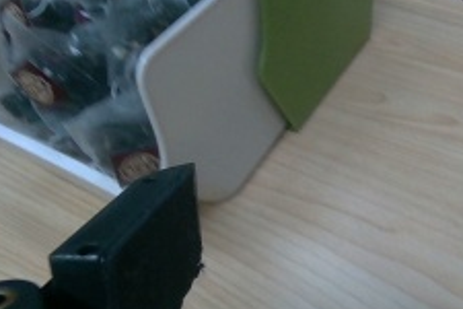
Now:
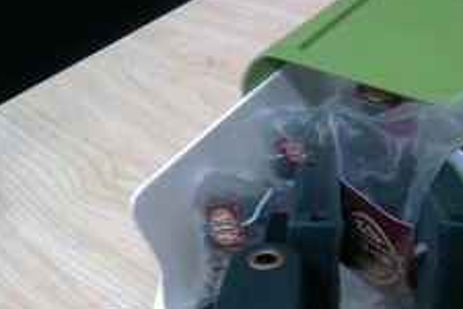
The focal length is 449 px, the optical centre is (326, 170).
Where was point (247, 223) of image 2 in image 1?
[33, 16]
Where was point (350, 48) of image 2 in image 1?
out of view
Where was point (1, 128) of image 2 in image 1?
out of view
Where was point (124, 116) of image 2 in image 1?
out of view
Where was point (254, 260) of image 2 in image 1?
on the gripper
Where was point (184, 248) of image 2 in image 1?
out of view
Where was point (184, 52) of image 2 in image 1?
out of view
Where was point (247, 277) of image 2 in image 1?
on the gripper
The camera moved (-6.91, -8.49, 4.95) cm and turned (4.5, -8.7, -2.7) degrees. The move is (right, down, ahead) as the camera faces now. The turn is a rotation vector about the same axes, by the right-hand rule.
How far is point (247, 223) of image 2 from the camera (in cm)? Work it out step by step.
Match in image 1: (33, 16)
Lens distortion: small
With the camera's turn undone = (33, 16) rotated by (-4.5, 8.7, 2.7) degrees = (133, 54)
Shift in y = 54 − 223 = -169 px
Pixels from centre = 54 − 170 = -116 px
Depth = (focal length × move down − pixels from centre × move ahead) ÷ shift = (449 × (-8.49) − (-116) × 4.95) ÷ (-169) = (-3812.01 − (-574.2)) ÷ (-169) = -3237.81 ÷ (-169) = 19.2 cm
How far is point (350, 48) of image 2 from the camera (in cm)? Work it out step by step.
Match in image 1: out of view, so can't triangulate
Estimated depth ≈ 21.4 cm
